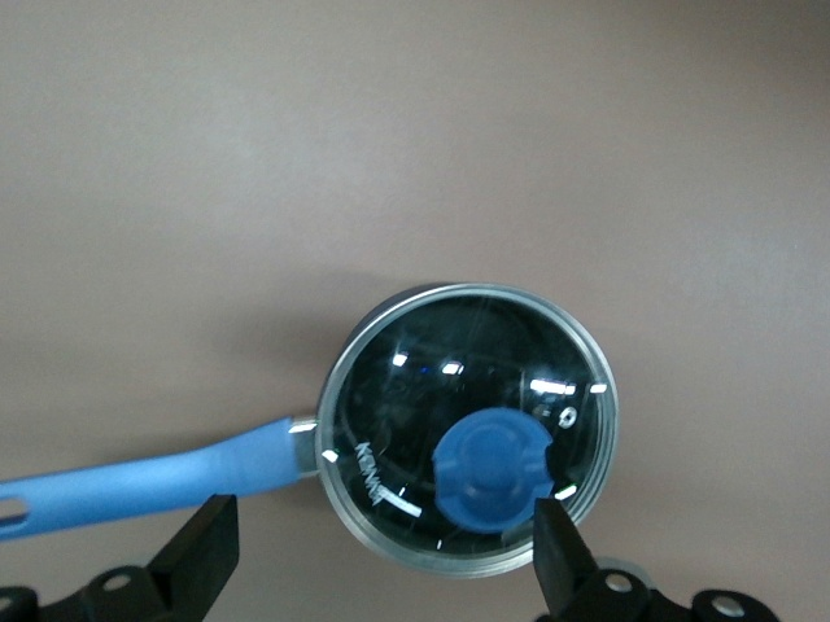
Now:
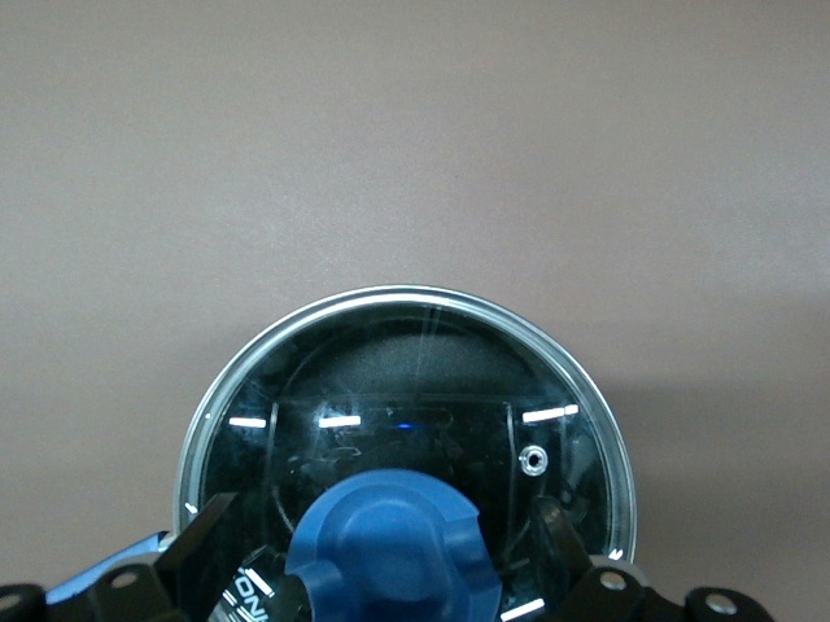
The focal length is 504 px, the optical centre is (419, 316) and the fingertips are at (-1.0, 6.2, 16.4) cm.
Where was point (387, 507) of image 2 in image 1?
[493, 431]
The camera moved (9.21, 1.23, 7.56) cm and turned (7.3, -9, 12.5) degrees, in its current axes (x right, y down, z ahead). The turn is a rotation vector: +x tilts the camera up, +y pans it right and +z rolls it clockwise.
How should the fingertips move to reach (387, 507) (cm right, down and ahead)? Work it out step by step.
Match in image 1: (493, 431)
Lens distortion: small
Corrected for the turn = (493, 431) rotated by (-7.3, 9, -12.5) degrees = (613, 477)
Parallax in x = 613 - 387 = 226 px
Pixels from centre = 613 - 419 = 194 px
Depth = (focal length * move right - pixels from centre * move ahead) / parallax = (504 * 9.21 - 194 * 7.56) / 226 = (4641.84 - 1466.64) / 226 = 3175.2 / 226 = 14.0 cm
Right of the camera = (x - centre x) * depth / focal length = (387 - 419) * 14.0 / 504 = -0.9 cm
Down from the camera = (y - centre y) * depth / focal length = (507 - 316) * 14.0 / 504 = 5.3 cm
Offset = (right, down, depth) - fingertips = (-0.9, 5.3, 14.0) - (-1.0, 6.2, 16.4) = (0.1, -0.9, -2.4) cm
Would closing now pinch that exact spot? maybe
